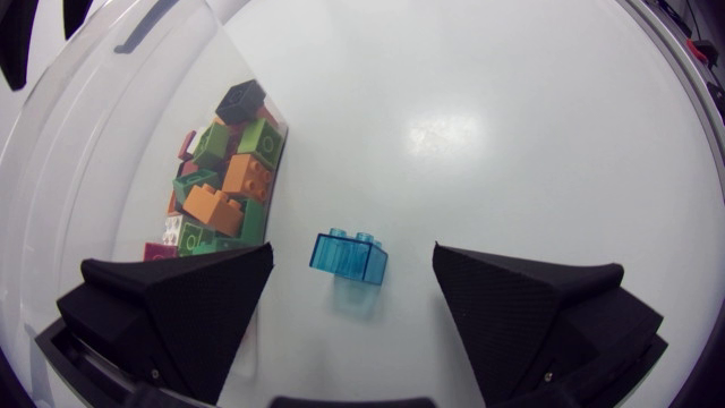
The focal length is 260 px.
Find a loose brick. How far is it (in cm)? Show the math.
Location: (349, 255)
Opposite edges: (344, 278), (355, 236)
Apparent size = sqrt((355 - 344)^2 + (278 - 236)^2) = 43 px
True size ≈ 2.2 cm
Depth = focal length * true size / apparent size = 260 * 2.2 / 43 = 13.3 cm
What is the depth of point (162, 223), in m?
0.100
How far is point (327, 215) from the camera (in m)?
0.173
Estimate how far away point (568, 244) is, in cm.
10.4
